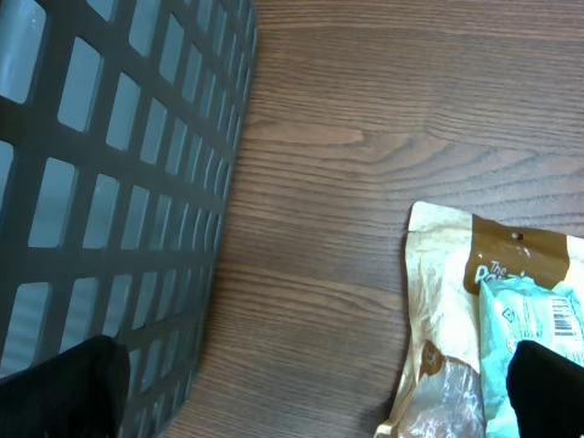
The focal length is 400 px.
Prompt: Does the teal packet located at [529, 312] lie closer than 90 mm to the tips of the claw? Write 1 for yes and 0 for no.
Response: 0

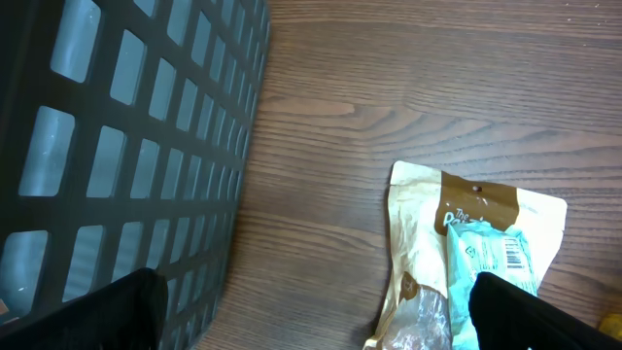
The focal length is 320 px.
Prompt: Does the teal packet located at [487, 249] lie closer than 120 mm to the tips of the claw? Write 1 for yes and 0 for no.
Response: 0

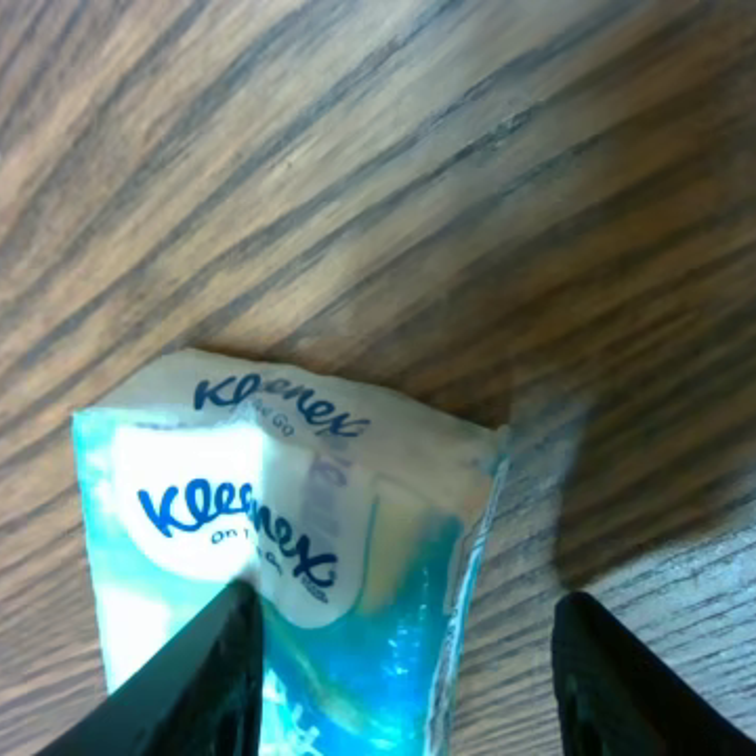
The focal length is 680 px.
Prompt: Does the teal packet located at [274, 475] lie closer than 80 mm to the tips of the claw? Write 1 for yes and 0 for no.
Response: 1

